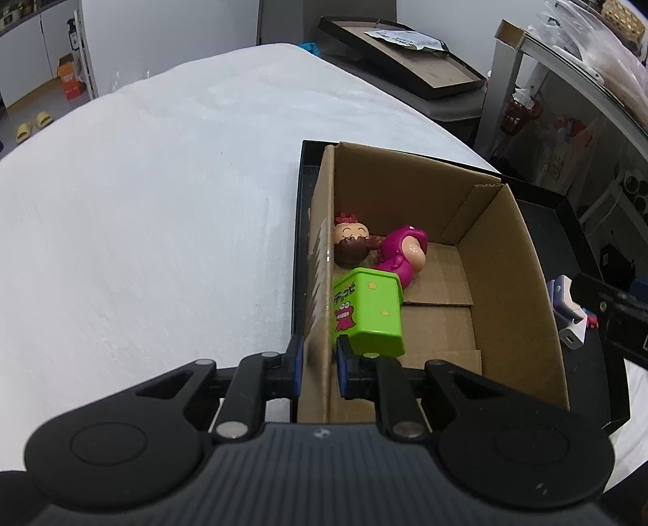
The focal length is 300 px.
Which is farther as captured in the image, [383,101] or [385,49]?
[385,49]

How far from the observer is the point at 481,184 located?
20.7cm

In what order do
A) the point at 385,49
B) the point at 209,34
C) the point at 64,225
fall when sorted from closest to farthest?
the point at 64,225, the point at 385,49, the point at 209,34

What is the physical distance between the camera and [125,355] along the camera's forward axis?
0.183 m

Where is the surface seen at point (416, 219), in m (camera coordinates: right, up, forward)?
(0.082, 0.043, 0.246)

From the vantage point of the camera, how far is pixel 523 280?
177 mm

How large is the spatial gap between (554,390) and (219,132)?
41.1 cm

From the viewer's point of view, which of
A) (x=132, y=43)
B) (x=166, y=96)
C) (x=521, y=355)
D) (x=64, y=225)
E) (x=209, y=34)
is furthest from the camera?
(x=209, y=34)

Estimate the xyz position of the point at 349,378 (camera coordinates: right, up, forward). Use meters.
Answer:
(0.009, -0.035, 0.093)

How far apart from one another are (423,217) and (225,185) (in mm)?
190

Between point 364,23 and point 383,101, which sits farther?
point 364,23

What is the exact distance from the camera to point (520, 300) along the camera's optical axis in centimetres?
17.8

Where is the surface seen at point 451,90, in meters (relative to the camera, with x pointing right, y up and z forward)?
(0.288, 0.394, 0.533)

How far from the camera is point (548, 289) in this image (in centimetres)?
25.0

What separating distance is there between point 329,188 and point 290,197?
130 mm

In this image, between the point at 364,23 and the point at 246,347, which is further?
the point at 364,23

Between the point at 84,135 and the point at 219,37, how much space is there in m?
1.224

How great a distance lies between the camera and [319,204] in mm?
180

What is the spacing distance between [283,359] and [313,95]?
1.389ft

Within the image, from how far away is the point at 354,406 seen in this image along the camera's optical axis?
17.9 cm

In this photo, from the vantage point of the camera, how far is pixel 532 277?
0.167 m

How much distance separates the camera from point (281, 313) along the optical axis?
8.67 inches
